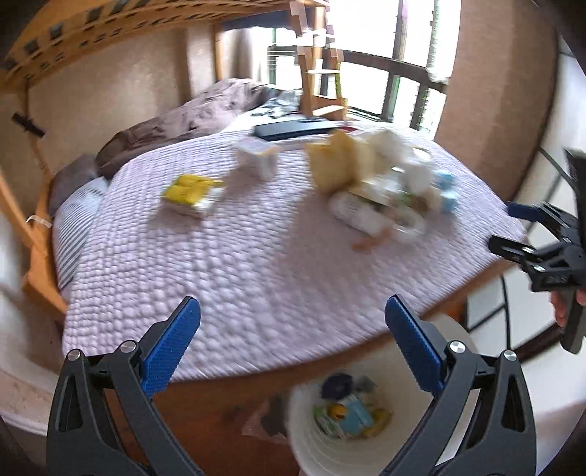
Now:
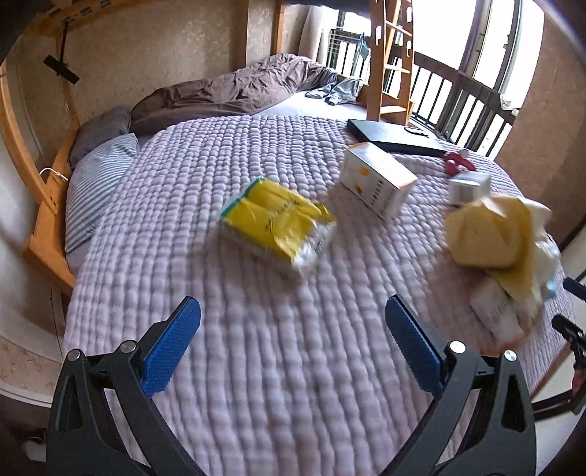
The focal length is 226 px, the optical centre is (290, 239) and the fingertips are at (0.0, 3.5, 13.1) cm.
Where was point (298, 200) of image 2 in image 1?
[202, 179]
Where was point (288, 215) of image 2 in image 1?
[194, 186]
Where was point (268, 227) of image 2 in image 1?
[183, 194]
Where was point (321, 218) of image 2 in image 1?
[216, 185]
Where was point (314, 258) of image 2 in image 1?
[211, 205]
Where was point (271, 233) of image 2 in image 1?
[184, 196]
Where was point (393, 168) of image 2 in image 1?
[262, 146]
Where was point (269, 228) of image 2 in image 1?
[184, 194]
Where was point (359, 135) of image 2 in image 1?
[256, 135]
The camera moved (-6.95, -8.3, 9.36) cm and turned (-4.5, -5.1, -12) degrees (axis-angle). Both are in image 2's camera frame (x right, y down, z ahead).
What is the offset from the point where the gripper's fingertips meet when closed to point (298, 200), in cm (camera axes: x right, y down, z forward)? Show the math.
Match in image 1: (202, 179)
Lens distortion: too large to triangulate
Estimated depth ≈ 15.6 cm
Right of the camera = (x - centre x) * depth / focal length = (298 - 290) * 15.6 / 226 = 0.6 cm
Down from the camera = (y - centre y) * depth / focal length = (200 - 239) * 15.6 / 226 = -2.7 cm
From the fingertips = (right, down, depth) - fingertips = (0.6, -2.7, 15.6) - (0.0, 3.5, 13.1) = (0.6, -6.2, 2.5) cm
Between the fingers? no
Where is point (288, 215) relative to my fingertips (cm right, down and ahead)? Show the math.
Match in image 1: (194, 186)
Lens distortion: too large to triangulate
Estimated depth ≈ 14.8 cm
Right of the camera = (x - centre x) * depth / focal length = (288 - 290) * 14.8 / 226 = -0.1 cm
Down from the camera = (y - centre y) * depth / focal length = (215 - 239) * 14.8 / 226 = -1.6 cm
From the fingertips = (right, down, depth) - fingertips = (-0.1, -1.6, 14.8) - (0.0, 3.5, 13.1) = (-0.1, -5.1, 1.7) cm
Between the fingers? no
